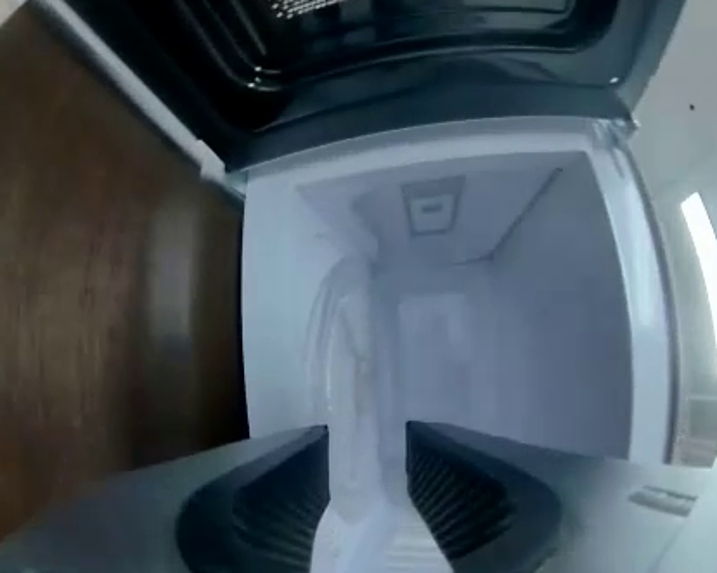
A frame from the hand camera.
In this picture, how far from the camera is the spot at (281,307)? No need to be exact. Say it as you would aloud.
Fourteen centimetres.
The spot at (262,300) — depth? No need to be exact. Say it as you would aloud.
Fifteen centimetres.
Order the spot at (239,193) and the spot at (461,513) by distance to the camera: which is closest?
The spot at (461,513).
how far apart the spot at (205,151) and the spot at (239,193)
No need to be exact. Say it as you would aloud.
Four centimetres.
What's the distance between the spot at (262,300) and the spot at (298,355)? No need to be exact. Say it as you would aloud.
Four centimetres.
I'm checking: the spot at (298,355) further than 20 centimetres from the camera? Reply YES or NO.
NO.
Say which is nearer to the lens: the spot at (272,83) or the spot at (205,151).
The spot at (272,83).
